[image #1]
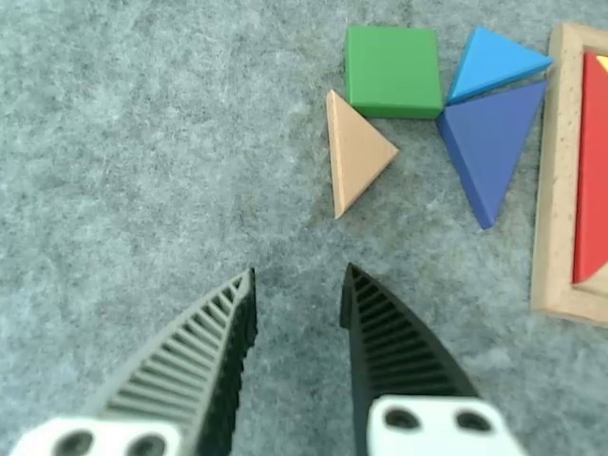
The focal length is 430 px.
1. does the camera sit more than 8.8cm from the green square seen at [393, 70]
yes
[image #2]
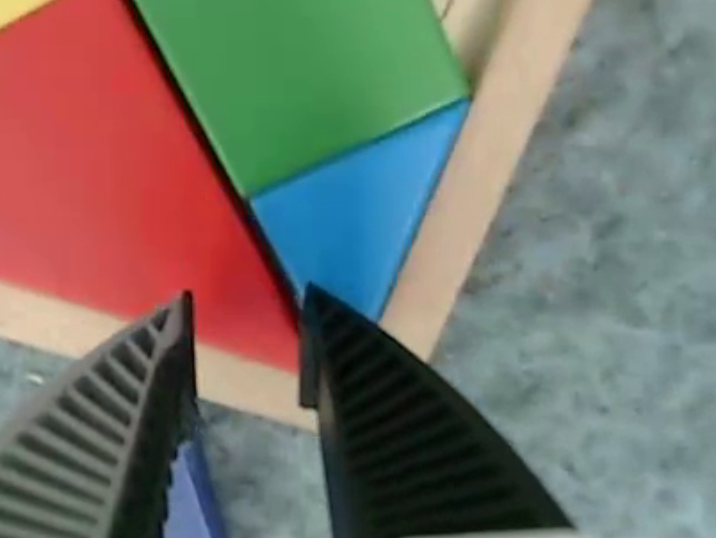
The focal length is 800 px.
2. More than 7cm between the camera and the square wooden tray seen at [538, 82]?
yes
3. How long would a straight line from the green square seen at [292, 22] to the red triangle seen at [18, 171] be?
~4.5cm
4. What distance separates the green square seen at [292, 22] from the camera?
~10.6cm
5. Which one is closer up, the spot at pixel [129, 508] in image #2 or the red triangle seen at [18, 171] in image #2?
the spot at pixel [129, 508] in image #2
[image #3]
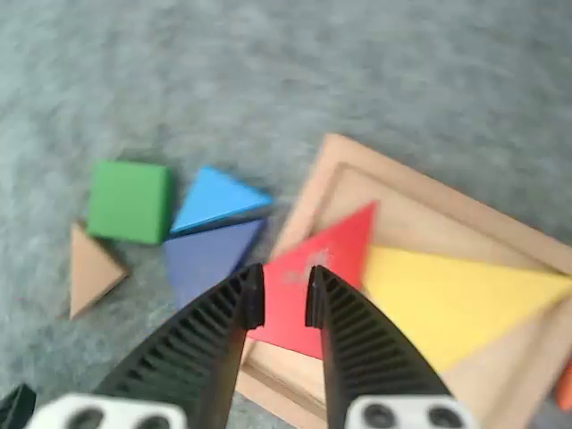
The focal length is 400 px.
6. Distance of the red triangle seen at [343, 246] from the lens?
~16.1cm
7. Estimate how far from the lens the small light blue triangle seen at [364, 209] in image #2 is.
~11.6cm
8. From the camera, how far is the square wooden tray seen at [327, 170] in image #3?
~16.7cm
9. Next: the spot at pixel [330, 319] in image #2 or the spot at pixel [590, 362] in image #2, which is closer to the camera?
the spot at pixel [330, 319] in image #2
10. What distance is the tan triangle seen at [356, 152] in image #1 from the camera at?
~15.3cm
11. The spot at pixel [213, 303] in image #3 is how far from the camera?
~10.6cm
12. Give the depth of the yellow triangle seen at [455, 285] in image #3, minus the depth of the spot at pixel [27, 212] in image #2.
4.8cm
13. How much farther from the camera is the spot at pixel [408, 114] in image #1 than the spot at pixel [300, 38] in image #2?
5.6cm
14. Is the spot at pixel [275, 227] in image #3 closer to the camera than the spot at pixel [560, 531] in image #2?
no
